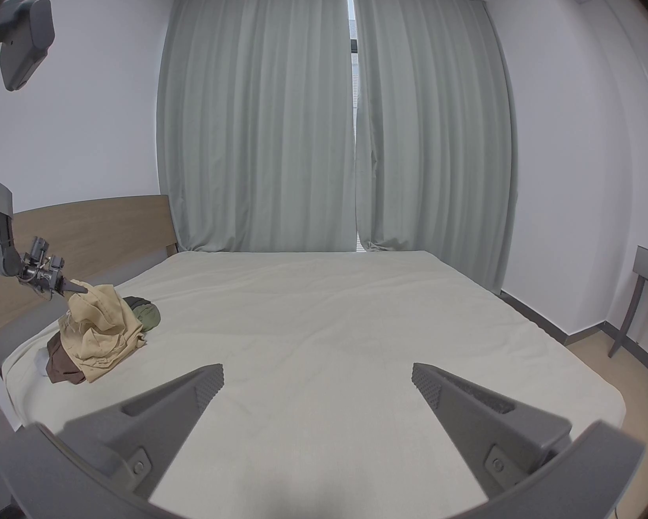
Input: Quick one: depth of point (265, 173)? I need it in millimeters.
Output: roughly 1331 millimeters
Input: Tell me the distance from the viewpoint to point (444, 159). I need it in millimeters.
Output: roughly 1258 millimeters
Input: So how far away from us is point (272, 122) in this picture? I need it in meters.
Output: roughly 1.210 meters
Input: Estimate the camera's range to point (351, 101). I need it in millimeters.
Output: roughly 1172 millimeters
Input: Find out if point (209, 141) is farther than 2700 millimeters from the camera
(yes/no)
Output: no
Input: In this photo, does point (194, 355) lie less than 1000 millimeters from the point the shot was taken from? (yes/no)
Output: yes
